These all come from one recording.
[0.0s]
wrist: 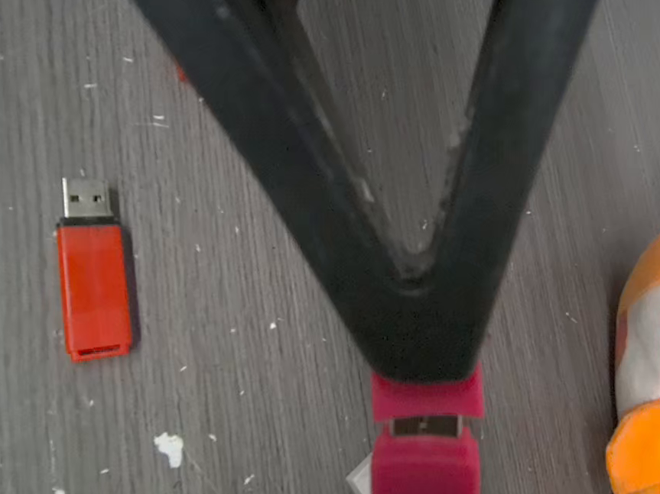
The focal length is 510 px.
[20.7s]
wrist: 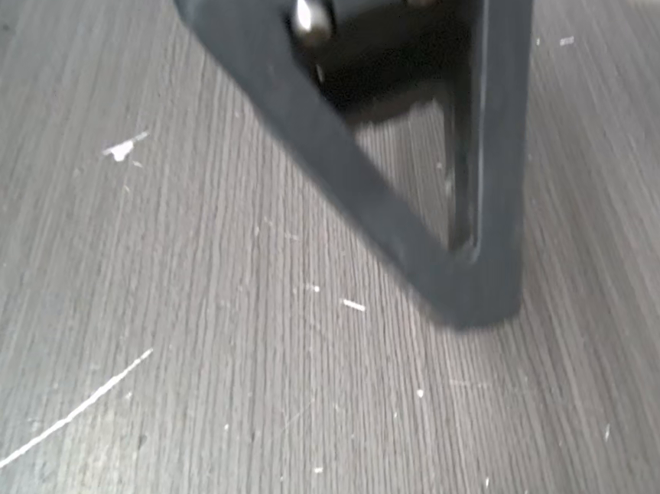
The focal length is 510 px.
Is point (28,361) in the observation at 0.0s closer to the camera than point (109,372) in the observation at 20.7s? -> yes
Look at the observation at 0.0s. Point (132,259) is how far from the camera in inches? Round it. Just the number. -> 7
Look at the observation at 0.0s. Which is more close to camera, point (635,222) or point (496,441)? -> point (496,441)
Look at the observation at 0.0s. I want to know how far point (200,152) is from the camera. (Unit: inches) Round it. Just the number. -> 8
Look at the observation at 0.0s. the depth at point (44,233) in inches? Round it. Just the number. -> 7
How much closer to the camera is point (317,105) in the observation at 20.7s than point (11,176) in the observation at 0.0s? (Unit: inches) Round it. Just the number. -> 3
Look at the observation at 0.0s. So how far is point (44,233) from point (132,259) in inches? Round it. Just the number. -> 1
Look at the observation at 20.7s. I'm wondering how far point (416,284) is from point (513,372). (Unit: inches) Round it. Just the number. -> 4
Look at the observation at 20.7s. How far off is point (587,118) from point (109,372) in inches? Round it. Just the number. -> 10
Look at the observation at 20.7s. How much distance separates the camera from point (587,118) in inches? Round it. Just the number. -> 10
